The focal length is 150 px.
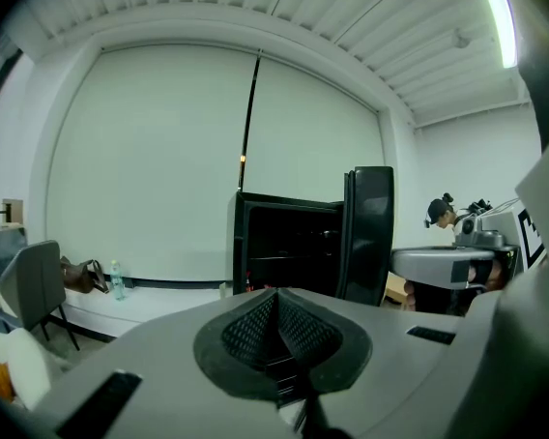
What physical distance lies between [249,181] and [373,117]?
2.04 m

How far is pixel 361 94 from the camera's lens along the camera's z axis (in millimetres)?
1375

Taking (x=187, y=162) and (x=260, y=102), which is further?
(x=260, y=102)

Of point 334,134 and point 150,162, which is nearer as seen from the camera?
point 150,162

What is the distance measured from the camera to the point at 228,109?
3.063 feet

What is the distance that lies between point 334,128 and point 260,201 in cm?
148.1

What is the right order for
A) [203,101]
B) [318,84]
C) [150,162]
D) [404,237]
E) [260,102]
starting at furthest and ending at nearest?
1. [404,237]
2. [318,84]
3. [260,102]
4. [203,101]
5. [150,162]

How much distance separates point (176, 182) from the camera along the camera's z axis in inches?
33.11

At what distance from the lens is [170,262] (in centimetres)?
84.0

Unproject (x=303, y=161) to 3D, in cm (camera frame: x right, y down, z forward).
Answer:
(24.6, -49.5, 119.2)

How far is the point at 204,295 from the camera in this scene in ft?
3.02

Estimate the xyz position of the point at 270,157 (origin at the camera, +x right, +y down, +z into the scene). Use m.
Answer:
(-0.034, -0.491, 1.091)

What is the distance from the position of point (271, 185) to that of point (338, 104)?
132.0cm

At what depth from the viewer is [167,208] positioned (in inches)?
32.54

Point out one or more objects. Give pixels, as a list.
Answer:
- fridge [287,246]

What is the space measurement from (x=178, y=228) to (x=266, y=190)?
678 millimetres

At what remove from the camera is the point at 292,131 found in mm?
1147

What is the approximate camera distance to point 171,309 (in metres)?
0.69
